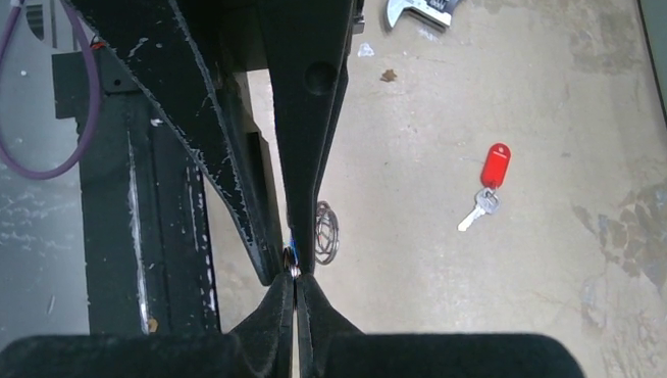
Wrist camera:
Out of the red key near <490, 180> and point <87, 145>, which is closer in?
Point <87, 145>
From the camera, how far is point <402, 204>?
44.4 cm
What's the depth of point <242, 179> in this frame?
12.7 cm
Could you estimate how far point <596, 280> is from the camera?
46.0 cm
